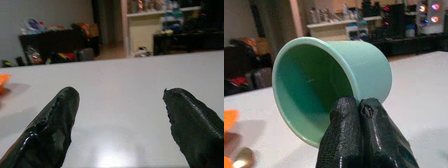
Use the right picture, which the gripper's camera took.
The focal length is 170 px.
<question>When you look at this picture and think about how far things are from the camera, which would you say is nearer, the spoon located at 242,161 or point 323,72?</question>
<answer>Point 323,72, by the look of it.</answer>
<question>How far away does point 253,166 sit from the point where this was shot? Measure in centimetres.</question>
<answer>It's roughly 30.4 centimetres from the lens.</answer>
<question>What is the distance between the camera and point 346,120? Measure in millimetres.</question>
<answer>Depth: 68 millimetres.</answer>
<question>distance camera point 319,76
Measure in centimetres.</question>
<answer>Roughly 17.2 centimetres.</answer>
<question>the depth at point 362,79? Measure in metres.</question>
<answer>I'd estimate 0.103 metres.</answer>
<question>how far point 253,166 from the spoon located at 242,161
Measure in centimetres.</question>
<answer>Best guess: 2.1 centimetres.</answer>
